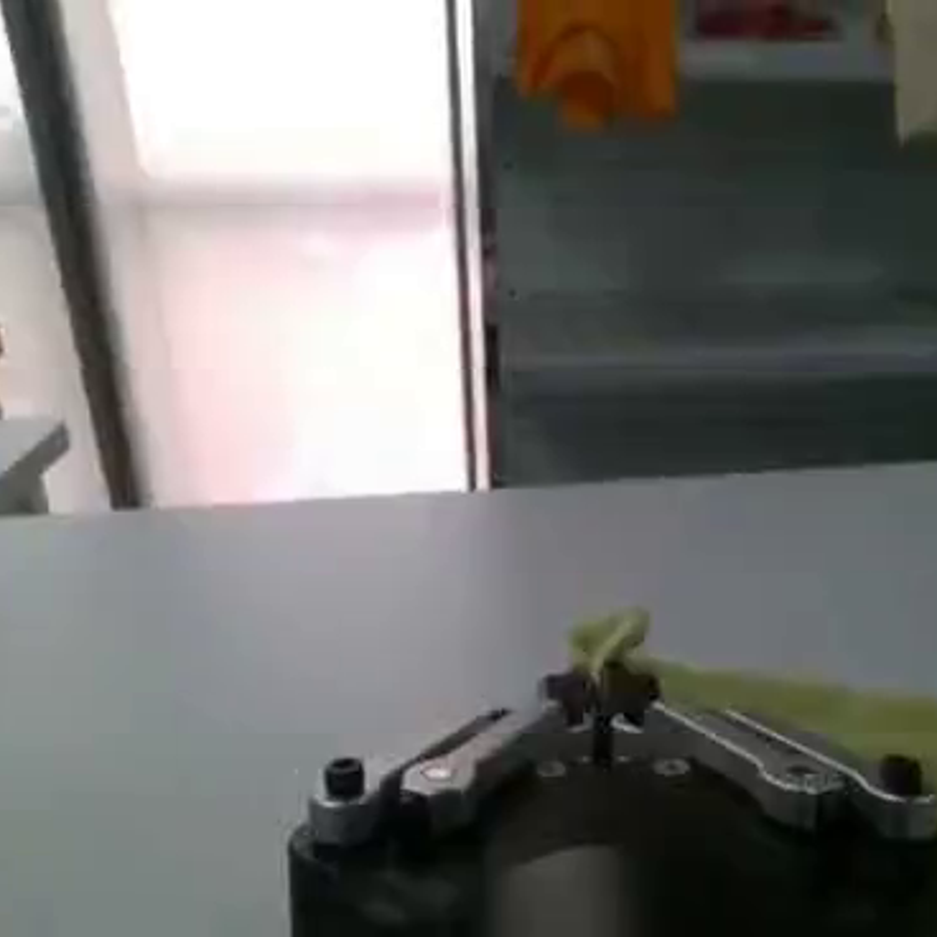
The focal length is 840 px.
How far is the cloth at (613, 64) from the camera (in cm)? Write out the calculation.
Actual span ≈ 17.7 cm
Edges: (518, 64), (676, 64)
Span in pixels = 676 − 518 = 158 px
Depth = focal length × actual span ÷ span in pixels = 840 × 17.7 ÷ 158 = 94.1 cm
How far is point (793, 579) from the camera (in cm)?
41.8
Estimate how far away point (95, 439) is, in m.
1.629
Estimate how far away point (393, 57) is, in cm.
141.6
